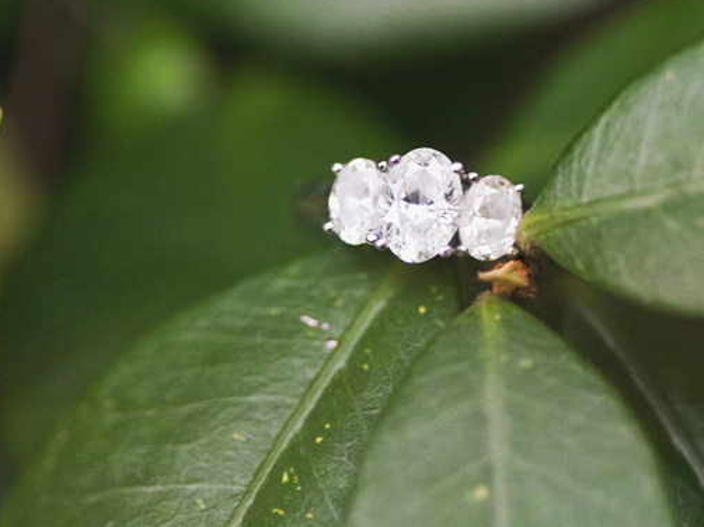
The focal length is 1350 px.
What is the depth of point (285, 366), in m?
0.103
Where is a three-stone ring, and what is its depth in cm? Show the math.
Pixel: (424, 208)
Edges: (328, 196), (520, 219)
Apparent span = sqrt((520 - 328)^2 + (219 - 196)^2) = 193 px
Actual span ≈ 1.5 cm
Distance = focal length * actual span / apparent span = 1350 * 1.5 / 193 = 10.5 cm
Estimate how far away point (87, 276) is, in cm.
15.1
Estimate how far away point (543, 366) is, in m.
0.092
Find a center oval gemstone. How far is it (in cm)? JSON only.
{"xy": [421, 205], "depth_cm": 10.1}
